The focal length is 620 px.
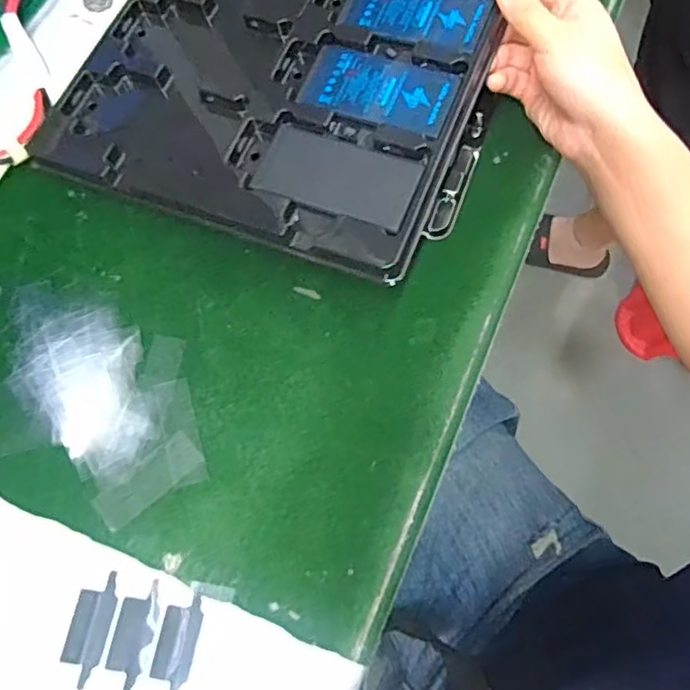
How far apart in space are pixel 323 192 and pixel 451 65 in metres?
0.11

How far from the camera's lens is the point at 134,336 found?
0.35 metres

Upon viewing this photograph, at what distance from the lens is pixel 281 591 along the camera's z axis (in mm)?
315

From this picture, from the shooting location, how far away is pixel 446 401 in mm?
339

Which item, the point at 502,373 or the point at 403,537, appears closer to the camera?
the point at 403,537

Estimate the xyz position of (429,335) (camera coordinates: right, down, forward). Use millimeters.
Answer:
(49, -6, 350)

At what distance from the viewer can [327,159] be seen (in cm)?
33.8

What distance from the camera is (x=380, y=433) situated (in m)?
0.34

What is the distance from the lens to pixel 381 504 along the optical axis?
1.065 feet

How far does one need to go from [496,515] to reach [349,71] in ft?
1.26

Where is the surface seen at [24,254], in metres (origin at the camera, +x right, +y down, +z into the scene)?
(-0.180, -0.052, 0.364)

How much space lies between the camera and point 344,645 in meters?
0.31

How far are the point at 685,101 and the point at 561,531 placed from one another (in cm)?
51.3

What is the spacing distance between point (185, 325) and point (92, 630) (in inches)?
6.09

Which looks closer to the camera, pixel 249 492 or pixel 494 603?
pixel 249 492

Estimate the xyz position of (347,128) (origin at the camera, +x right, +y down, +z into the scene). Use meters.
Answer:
(0.003, -0.122, 0.341)

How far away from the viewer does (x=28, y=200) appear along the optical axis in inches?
14.59

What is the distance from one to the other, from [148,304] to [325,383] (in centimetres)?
10.9

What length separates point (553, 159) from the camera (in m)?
0.38

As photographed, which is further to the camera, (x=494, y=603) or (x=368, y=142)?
(x=494, y=603)

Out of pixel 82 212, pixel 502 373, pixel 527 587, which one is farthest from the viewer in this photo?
pixel 502 373

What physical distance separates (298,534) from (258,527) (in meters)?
0.02

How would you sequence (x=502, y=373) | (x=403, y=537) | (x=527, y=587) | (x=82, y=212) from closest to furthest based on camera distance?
1. (x=403, y=537)
2. (x=82, y=212)
3. (x=527, y=587)
4. (x=502, y=373)
